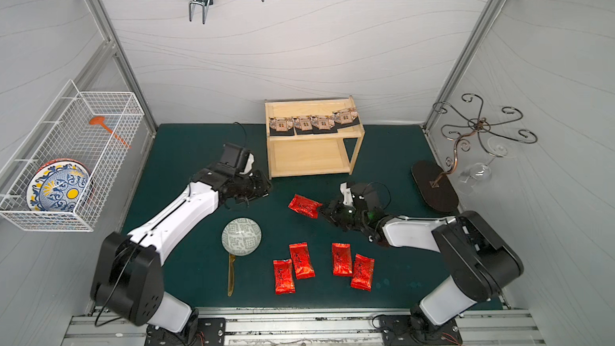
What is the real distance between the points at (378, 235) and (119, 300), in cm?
55.0
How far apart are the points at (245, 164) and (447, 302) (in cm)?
51.1
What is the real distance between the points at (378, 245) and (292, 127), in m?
0.436
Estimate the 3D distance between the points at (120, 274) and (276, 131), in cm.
59.8
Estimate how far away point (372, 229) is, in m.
0.719
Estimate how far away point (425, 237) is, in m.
0.562
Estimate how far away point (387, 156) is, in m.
1.117
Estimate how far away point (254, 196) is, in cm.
76.3
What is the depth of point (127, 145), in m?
0.740
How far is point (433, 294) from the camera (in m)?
0.613
